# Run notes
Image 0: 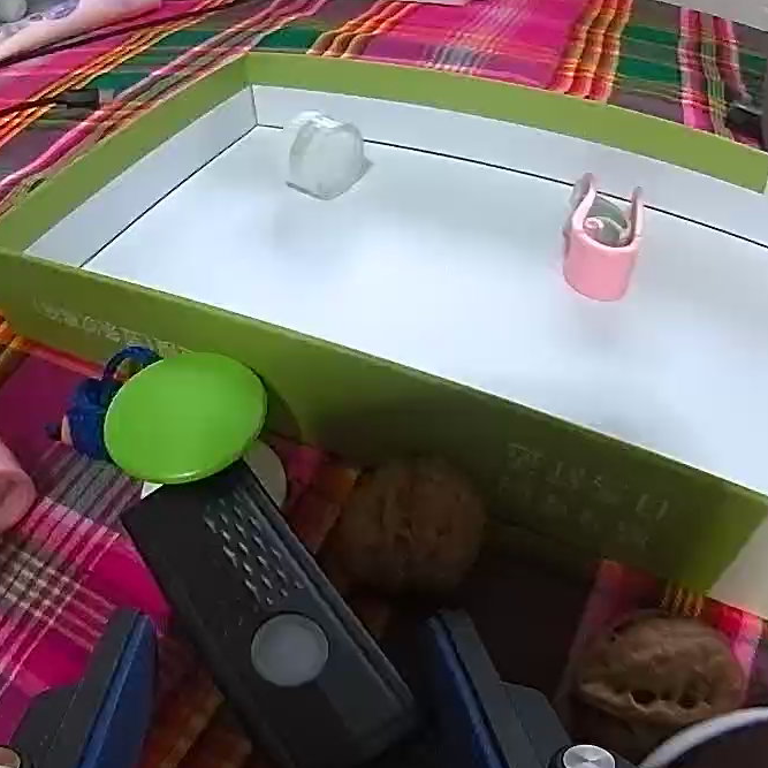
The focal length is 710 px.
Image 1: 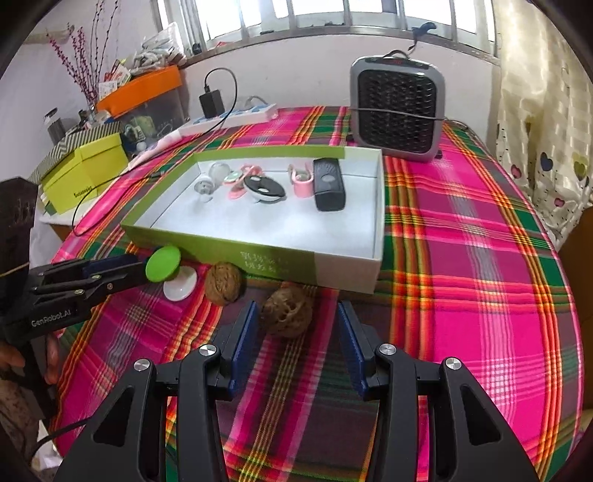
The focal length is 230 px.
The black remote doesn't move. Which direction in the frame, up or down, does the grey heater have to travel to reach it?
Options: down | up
down
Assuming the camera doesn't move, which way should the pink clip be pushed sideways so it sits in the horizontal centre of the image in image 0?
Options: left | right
left
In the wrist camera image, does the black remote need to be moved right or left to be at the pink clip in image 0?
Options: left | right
right
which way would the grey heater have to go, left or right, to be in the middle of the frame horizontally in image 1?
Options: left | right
left
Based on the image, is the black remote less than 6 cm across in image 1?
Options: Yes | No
Yes
